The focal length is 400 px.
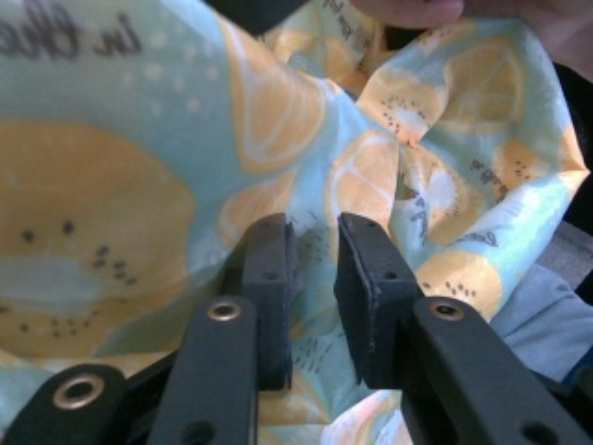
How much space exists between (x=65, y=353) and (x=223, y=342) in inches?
1.66

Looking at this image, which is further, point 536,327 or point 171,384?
point 536,327

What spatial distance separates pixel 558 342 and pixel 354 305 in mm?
348

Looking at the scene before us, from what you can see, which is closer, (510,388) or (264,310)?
(510,388)

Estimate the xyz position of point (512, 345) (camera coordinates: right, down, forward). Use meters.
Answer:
(0.182, 0.104, 0.348)

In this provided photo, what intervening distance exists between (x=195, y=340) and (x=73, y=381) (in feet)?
0.06

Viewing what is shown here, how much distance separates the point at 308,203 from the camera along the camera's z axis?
0.12m

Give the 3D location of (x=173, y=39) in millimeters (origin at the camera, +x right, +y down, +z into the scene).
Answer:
(-20, -30, 64)

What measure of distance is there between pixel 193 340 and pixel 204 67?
0.155 feet

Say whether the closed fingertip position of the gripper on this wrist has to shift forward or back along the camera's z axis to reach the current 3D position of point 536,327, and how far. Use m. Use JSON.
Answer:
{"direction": "forward", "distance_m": 0.250}

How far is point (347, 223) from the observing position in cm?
10.5

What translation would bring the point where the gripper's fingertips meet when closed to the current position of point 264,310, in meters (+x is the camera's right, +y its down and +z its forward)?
(-0.010, 0.009, -0.037)

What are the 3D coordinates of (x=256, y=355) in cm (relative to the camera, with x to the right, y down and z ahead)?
(-0.7, 2.1, 6.5)

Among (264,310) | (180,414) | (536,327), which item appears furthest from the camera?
(536,327)

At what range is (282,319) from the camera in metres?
0.08

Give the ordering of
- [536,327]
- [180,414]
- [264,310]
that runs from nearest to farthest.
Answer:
[180,414]
[264,310]
[536,327]

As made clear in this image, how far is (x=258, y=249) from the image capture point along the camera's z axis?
0.292 feet

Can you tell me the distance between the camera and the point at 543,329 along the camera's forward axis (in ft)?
1.19

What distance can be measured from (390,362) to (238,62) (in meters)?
0.07

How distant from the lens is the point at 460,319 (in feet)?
0.23

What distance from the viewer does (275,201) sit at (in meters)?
0.10

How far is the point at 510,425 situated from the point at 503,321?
0.35m

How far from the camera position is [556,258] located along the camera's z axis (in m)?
1.39

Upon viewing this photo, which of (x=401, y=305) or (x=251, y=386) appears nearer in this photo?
(x=251, y=386)

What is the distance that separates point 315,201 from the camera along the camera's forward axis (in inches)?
4.82

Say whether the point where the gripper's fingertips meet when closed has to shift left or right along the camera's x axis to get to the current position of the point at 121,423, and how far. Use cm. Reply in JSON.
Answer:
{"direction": "left", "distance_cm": 2.8}

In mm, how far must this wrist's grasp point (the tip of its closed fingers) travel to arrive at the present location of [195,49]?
63
